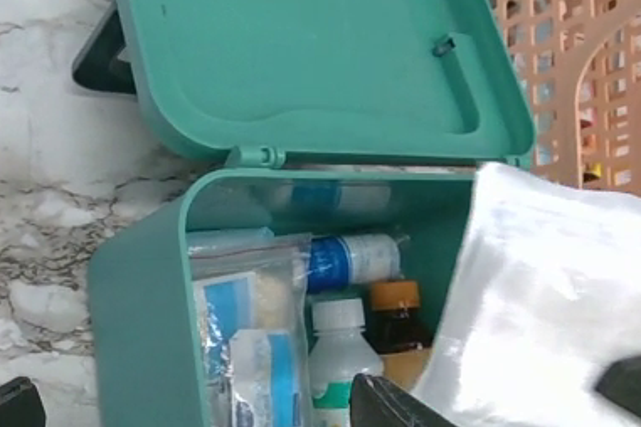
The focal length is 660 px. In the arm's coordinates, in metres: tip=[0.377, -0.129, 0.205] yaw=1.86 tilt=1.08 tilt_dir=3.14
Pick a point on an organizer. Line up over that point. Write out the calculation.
Organizer: at (296, 31)
Going straight down, the gripper lands at: (16, 392)
Gap right in the image: about 0.105 m
Gap up in the image: about 0.169 m
Image right, in the arm's axes = (cos(yaw), sin(yaw)) = (cos(1.86), sin(1.86)) = (-0.285, 0.958)
Image up, in the arm's axes = (-sin(yaw), cos(yaw)) = (-0.958, -0.285)
Move = gap right * image right + gap up * image up = 0.105 * (-0.285, 0.958) + 0.169 * (-0.958, -0.285) = (-0.192, 0.052) m
Goal = tip + move = (0.377, -0.129) + (-0.192, 0.052) = (0.185, -0.077) m
Distance to move = sqrt((-0.192)^2 + 0.052^2) = 0.199 m
Lined up before the move (within 0.02 m)? 0.199 >= 0.02, so no
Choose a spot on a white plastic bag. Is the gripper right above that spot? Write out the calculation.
White plastic bag: at (574, 281)
Going straight down, the gripper lands at: (16, 392)
Gap right in the image: about 0.119 m
Gap up in the image: about 0.031 m
Image right, in the arm's axes = (cos(yaw), sin(yaw)) = (cos(1.86), sin(1.86)) = (-0.285, 0.958)
Image up, in the arm's axes = (-sin(yaw), cos(yaw)) = (-0.958, -0.285)
Move = gap right * image right + gap up * image up = 0.119 * (-0.285, 0.958) + 0.031 * (-0.958, -0.285) = (-0.064, 0.105) m
Goal = tip + move = (0.377, -0.129) + (-0.064, 0.105) = (0.313, -0.024) m
Distance to move = sqrt((-0.064)^2 + 0.105^2) = 0.123 m
Lined up (within 0.02 m)? 0.123 >= 0.02, so no
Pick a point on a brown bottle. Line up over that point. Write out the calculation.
Brown bottle: at (397, 333)
Going straight down, the gripper lands at: (16, 392)
Gap right in the image: about 0.208 m
Gap up in the image: about 0.033 m
Image right, in the arm's axes = (cos(yaw), sin(yaw)) = (cos(1.86), sin(1.86)) = (-0.285, 0.958)
Image up, in the arm's axes = (-sin(yaw), cos(yaw)) = (-0.958, -0.285)
Move = gap right * image right + gap up * image up = 0.208 * (-0.285, 0.958) + 0.033 * (-0.958, -0.285) = (-0.091, 0.190) m
Goal = tip + move = (0.377, -0.129) + (-0.091, 0.190) = (0.286, 0.061) m
Distance to move = sqrt((-0.091)^2 + 0.190^2) = 0.211 m
Lined up before the move (within 0.02 m)? 0.211 >= 0.02, so no
